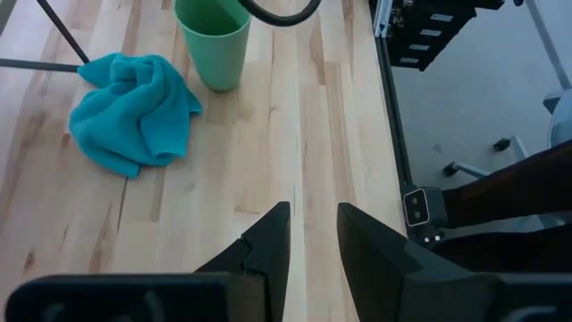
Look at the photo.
- After the gripper moves 20 cm in its pointing direction, are the fingertips beyond the point level with the green cup? Format: JSON
- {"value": false}
- Straight-line from the fingertips, is the teal cloth at (130,119) at most 10 cm away? Format: JSON
- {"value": false}
- Which lateral direction in the image, right or left, should the green cup be shifted to align with the gripper? Format: JSON
- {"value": "right"}
